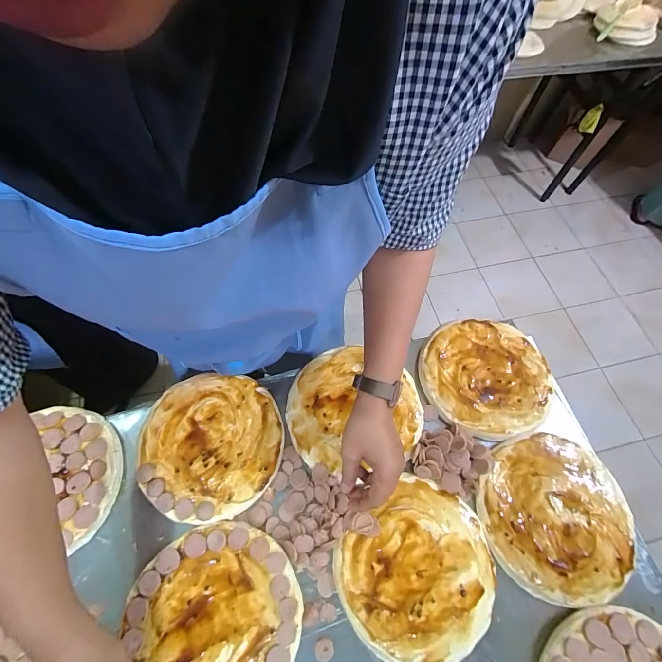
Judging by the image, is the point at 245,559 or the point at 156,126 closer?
the point at 156,126

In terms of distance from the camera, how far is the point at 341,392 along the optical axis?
1.619ft

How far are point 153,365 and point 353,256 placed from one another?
4.463ft

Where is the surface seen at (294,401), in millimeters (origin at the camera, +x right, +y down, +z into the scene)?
(-56, 108, 492)

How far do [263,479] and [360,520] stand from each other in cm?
14.2

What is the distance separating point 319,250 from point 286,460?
13.55 inches

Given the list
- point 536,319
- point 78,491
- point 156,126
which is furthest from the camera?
point 536,319

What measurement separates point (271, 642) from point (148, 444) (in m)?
0.289

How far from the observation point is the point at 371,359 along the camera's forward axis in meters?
0.385

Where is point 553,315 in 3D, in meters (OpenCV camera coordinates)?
(1.137, -0.078, 1.636)

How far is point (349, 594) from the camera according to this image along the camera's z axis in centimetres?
39.6

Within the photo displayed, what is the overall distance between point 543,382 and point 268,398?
0.431m

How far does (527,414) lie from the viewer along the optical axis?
19.18 inches

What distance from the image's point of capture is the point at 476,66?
181 millimetres

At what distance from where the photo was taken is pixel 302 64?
0.410 ft

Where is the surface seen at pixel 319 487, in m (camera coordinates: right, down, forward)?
(-0.016, 0.216, 0.445)

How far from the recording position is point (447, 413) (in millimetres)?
489

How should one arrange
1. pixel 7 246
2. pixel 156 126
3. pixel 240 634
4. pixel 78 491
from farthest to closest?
pixel 78 491, pixel 240 634, pixel 7 246, pixel 156 126

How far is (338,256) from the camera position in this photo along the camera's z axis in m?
0.251

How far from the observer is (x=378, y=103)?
15.2 cm

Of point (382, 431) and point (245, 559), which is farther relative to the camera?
point (245, 559)

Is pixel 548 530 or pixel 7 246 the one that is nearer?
pixel 7 246

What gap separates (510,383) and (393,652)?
0.384 meters
